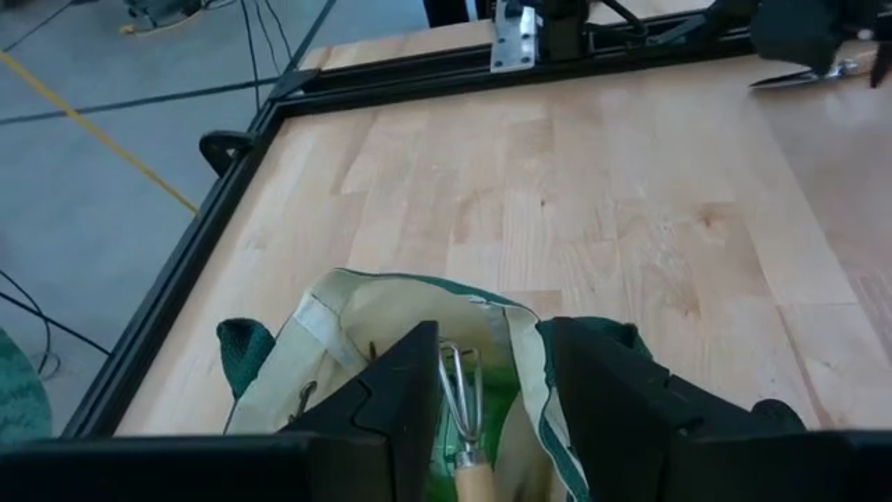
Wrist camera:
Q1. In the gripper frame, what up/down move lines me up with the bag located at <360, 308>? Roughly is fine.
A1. In the tool frame, the vertical correction needed to align with the bag located at <360, 308> is 2 inches down.

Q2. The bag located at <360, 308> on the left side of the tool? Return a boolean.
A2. true

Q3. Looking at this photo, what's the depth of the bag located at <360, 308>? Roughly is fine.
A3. Looking through the camera, the bag located at <360, 308> is about 9 inches away.

